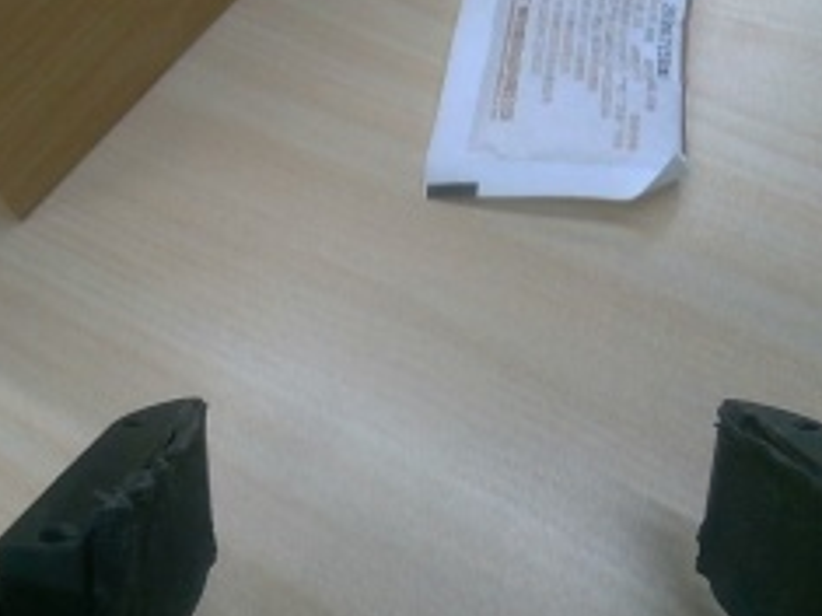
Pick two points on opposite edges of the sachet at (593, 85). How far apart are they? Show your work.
True size ≈ 4.8 cm
Edges: (444, 81), (682, 88)
Apparent size = √((682 − 444)² + (88 − 81)²) = 238 px
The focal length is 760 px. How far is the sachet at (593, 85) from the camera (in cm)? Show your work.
Depth = focal length × true size ÷ apparent size = 760 × 4.8 ÷ 238 = 15.3 cm
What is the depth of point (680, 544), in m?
0.12
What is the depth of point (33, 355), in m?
0.14
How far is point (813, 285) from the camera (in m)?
0.13
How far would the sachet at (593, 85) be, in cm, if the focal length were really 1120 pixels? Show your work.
Depth = focal length × true size ÷ apparent size = 1120 × 4.8 ÷ 238 = 22.6 cm
